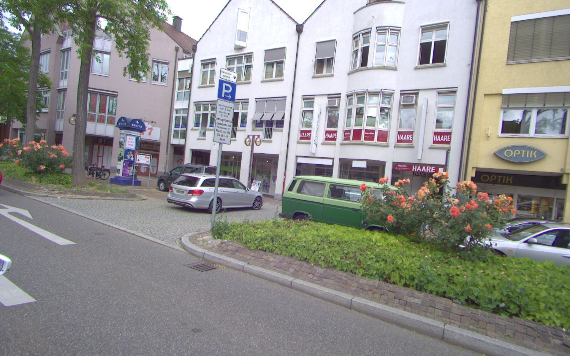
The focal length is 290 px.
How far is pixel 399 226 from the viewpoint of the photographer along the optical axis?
20.2ft

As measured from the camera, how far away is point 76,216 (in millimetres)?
7806

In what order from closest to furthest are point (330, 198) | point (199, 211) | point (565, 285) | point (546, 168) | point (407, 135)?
1. point (565, 285)
2. point (330, 198)
3. point (199, 211)
4. point (546, 168)
5. point (407, 135)

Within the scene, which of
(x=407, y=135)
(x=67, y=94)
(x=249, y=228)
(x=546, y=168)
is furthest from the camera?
(x=67, y=94)

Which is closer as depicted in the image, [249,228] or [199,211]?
[249,228]

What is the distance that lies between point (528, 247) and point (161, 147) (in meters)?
27.7

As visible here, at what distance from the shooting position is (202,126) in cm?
2622

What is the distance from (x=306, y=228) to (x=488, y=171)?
45.4ft

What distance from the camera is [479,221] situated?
481 cm

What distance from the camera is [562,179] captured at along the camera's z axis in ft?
45.4

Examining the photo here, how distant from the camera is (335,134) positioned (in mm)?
18424

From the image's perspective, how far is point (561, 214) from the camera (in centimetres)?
1516

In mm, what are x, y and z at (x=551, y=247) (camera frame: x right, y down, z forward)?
(7101, 1586, 7857)

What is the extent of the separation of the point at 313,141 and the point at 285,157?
2.53 meters

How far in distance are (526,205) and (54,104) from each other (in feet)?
124

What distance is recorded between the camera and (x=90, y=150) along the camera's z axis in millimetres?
29750

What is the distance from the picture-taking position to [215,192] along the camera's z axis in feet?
38.2

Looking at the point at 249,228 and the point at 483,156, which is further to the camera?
the point at 483,156

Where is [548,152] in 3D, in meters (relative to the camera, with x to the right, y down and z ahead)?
(11.75, -1.44, 13.14)

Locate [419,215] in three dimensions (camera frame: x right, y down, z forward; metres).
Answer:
(2.83, 0.61, 6.22)

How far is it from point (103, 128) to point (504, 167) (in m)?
30.5

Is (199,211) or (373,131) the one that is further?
(373,131)

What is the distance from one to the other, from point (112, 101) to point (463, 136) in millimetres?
28313
